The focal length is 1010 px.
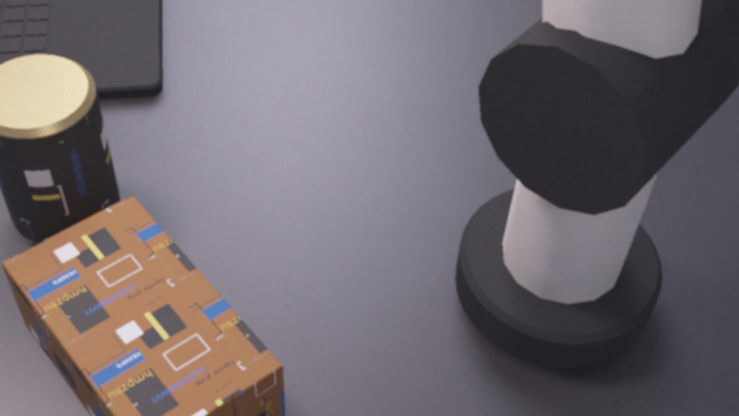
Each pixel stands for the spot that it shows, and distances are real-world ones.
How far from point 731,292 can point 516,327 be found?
16.7 centimetres

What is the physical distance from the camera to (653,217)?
0.718 meters

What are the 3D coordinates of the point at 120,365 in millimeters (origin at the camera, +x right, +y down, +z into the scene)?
(-134, 85, 543)

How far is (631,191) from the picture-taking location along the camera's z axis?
1.626ft

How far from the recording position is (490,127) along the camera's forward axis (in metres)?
0.539

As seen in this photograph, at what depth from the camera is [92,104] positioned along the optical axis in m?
0.619

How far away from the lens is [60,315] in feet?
1.847

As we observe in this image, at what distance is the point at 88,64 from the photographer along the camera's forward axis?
0.782 m

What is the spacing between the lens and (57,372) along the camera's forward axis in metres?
0.614

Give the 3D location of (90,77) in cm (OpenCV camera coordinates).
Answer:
(-17.4, -8.1, 63.1)

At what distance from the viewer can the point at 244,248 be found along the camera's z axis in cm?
68.4

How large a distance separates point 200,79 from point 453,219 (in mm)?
235

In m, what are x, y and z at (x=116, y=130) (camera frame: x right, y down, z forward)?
(-0.189, -0.058, 0.753)

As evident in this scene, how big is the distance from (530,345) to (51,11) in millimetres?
478

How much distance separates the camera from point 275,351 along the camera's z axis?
2.069 ft

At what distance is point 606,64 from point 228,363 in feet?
0.826
